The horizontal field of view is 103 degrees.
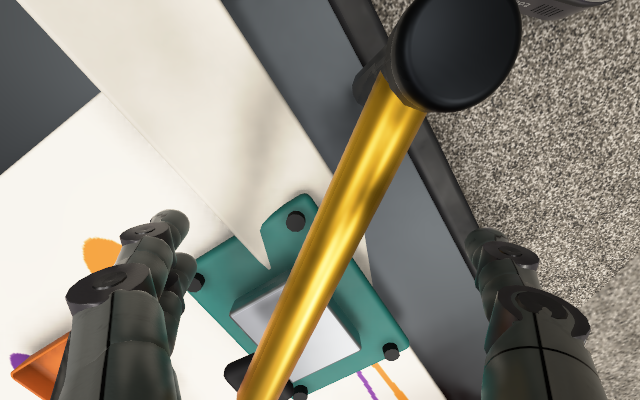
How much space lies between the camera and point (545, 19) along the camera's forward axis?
802 mm

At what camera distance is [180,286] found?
10.9 centimetres

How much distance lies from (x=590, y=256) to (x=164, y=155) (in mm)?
1627

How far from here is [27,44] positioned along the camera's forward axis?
0.196m

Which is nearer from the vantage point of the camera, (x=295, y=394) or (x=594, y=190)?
(x=295, y=394)

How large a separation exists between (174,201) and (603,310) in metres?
1.857

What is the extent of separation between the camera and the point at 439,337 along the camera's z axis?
292 millimetres

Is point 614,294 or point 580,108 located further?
point 614,294

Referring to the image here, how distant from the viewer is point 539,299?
7.2cm

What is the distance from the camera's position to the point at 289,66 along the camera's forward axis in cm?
20.2

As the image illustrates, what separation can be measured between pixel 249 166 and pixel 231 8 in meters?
0.116

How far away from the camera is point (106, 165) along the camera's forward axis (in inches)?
8.42

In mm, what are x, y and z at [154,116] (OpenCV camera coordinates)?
(-114, -58, 177)

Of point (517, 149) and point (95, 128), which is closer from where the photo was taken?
point (95, 128)

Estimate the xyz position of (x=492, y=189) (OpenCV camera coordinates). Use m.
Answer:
(0.687, -0.042, 1.022)

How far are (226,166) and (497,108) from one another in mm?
1061

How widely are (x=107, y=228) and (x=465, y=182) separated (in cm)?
109.7

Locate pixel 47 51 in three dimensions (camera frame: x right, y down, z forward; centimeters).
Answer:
(-21.0, -11.4, 19.7)

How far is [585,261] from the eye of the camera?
1133 mm

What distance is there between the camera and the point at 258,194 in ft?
0.691

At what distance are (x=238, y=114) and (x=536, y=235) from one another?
4.419 feet

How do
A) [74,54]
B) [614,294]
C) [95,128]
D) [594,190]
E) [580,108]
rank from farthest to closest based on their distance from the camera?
[614,294], [594,190], [580,108], [95,128], [74,54]

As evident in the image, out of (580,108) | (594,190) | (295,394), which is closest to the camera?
(295,394)
